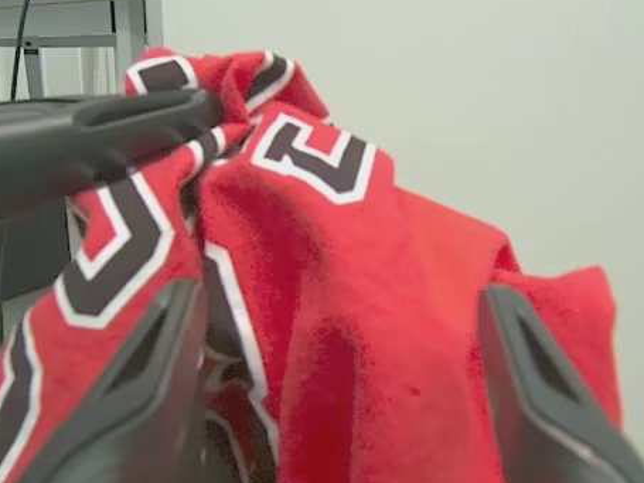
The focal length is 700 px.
Is the separation between the spot at pixel (445, 55) and the camera under 100 centimetres? Yes or no?
yes
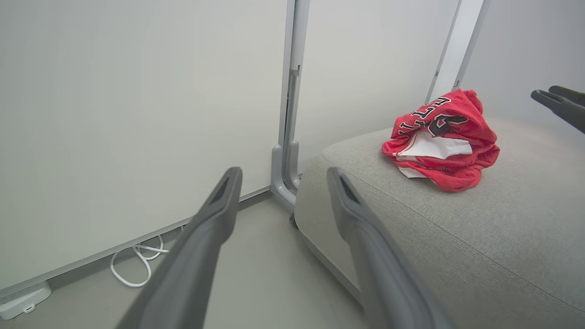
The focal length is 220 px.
Is the separation between the spot at pixel (312, 119) and the camera under 50 centimetres? Yes or no?
no
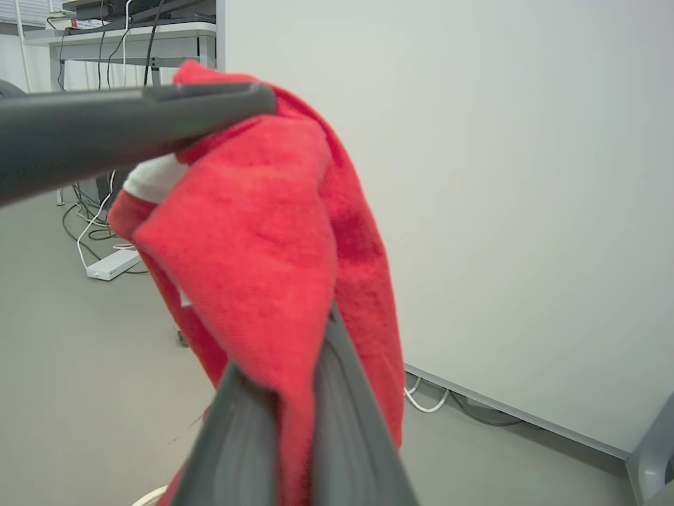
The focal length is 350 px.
Is the separation between the spot at pixel (200, 36) and the camera under 70 centimetres? Yes or no?
no
